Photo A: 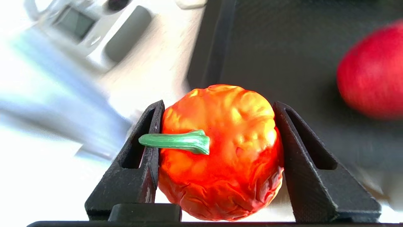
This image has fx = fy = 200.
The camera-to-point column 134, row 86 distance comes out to thirty-two centimetres.
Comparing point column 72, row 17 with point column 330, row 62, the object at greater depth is point column 72, row 17.
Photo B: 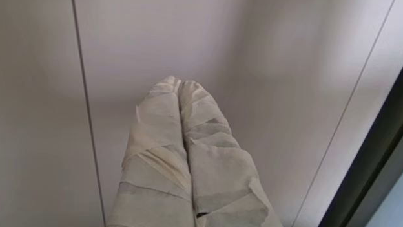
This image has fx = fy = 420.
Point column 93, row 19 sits fifty-nine centimetres from the camera.
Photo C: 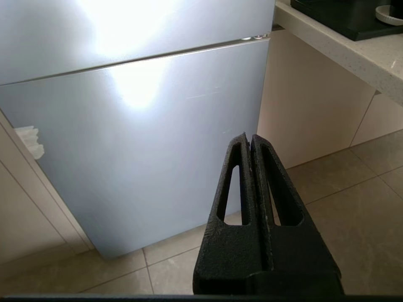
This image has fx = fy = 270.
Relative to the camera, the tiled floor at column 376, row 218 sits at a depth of one hundred twelve centimetres.
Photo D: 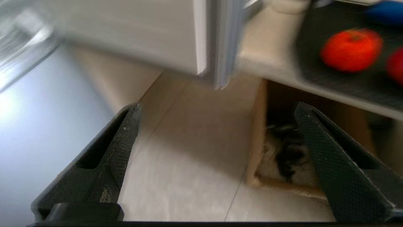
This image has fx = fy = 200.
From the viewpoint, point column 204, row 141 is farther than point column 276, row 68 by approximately eighty-one centimetres.
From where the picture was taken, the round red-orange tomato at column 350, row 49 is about thirty-five centimetres away.
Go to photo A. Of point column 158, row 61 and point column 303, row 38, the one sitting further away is point column 158, row 61.
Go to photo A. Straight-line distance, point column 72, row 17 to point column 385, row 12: forty-seven centimetres.
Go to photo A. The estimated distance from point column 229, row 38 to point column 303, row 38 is ten centimetres.
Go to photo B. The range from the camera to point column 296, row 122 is eighty-one centimetres.
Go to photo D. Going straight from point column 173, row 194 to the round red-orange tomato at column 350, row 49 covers ninety-nine centimetres.
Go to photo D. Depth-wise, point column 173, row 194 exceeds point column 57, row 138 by thirty-four centimetres.
